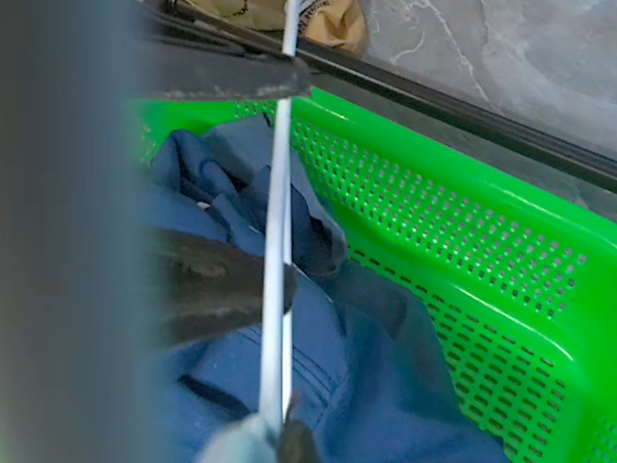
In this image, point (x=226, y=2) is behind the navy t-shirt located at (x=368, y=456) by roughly 15.6 cm.
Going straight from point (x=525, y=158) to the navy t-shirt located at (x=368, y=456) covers 25.4 cm.
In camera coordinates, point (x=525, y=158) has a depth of 47.7 cm.
